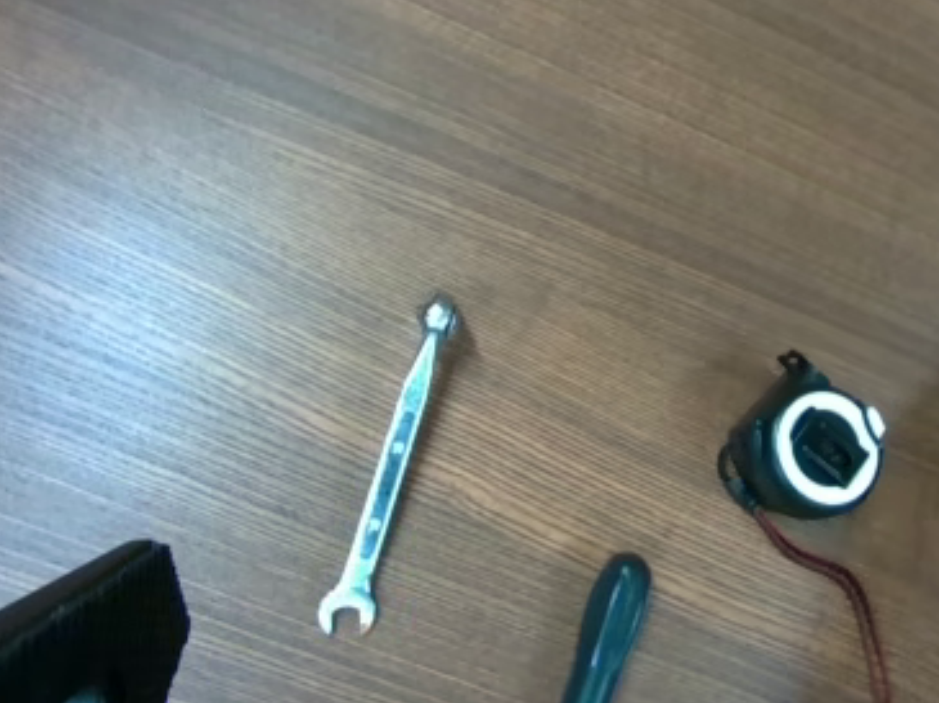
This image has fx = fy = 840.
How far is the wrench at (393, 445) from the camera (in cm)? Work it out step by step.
True span ≈ 12.1 cm
Edge pixels: (348, 608), (435, 298)
Apparent span = √((435 − 348)² + (608 − 298)²) = 322 px
Depth = focal length × true span ÷ apparent span = 840 × 12.1 ÷ 322 = 31.6 cm
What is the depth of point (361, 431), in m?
0.32
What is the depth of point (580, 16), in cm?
40.1
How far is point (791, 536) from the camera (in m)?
0.35
